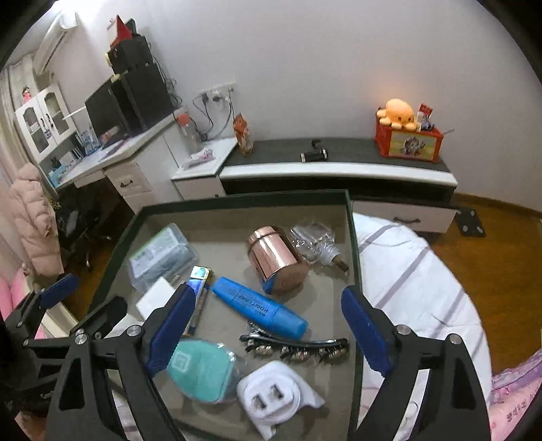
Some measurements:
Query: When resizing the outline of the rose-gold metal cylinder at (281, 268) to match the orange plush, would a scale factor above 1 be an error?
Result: No.
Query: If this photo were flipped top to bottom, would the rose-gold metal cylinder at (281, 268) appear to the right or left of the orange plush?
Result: Left.
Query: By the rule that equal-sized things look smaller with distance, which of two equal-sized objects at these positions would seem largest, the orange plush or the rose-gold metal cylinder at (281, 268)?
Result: The rose-gold metal cylinder.
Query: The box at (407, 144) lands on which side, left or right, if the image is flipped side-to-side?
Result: Left.
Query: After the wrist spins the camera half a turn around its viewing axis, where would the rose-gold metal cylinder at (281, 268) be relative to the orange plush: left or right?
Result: Right.
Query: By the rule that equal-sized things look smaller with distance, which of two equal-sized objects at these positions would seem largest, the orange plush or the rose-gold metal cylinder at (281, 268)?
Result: The rose-gold metal cylinder.
